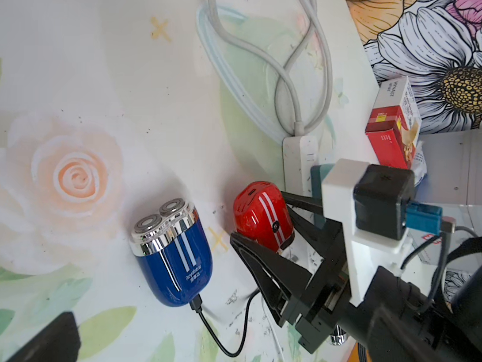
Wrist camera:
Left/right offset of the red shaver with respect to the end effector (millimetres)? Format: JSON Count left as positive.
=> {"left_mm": -32}
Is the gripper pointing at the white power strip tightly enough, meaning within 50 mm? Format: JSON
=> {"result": false}
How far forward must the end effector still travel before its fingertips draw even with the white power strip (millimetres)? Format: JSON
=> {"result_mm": 247}
